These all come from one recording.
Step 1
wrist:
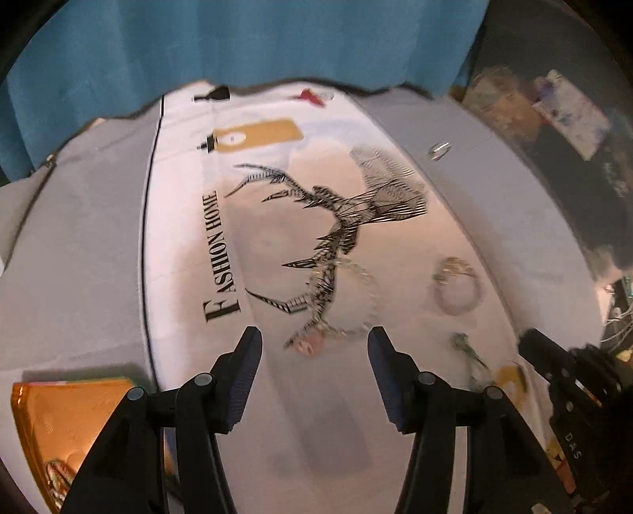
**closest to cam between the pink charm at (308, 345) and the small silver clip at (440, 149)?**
The pink charm

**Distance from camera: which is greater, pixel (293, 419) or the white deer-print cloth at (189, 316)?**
The white deer-print cloth at (189, 316)

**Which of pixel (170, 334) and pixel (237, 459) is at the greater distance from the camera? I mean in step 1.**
Pixel (170, 334)

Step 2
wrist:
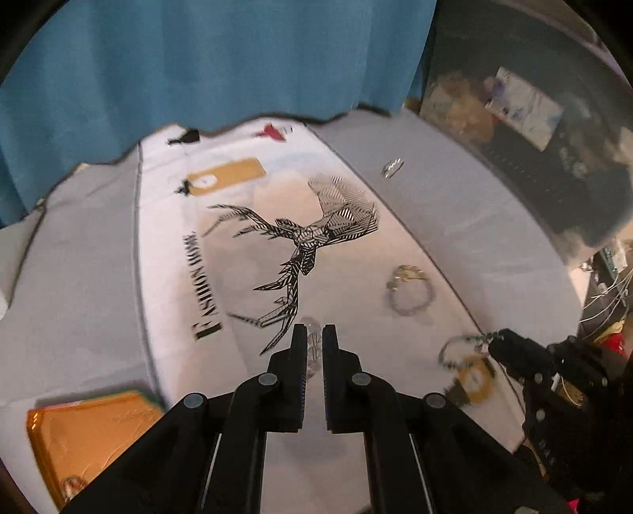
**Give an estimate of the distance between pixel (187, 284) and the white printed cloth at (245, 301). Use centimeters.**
6.4 cm

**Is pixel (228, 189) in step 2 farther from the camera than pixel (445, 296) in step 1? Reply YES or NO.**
YES

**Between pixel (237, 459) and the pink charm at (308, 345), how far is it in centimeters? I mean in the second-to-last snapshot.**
9.9 cm

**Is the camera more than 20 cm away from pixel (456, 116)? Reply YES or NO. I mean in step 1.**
YES

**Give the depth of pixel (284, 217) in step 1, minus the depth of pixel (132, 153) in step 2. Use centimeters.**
-11.6 cm

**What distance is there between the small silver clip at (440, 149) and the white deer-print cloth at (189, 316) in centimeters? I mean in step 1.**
38.3 cm

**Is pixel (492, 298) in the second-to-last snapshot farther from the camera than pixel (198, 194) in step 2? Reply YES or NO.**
NO

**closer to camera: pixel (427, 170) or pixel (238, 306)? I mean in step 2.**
Pixel (238, 306)

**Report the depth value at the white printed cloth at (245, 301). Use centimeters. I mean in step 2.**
22.0 cm

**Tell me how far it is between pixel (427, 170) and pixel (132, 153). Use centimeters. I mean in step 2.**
55.3 cm

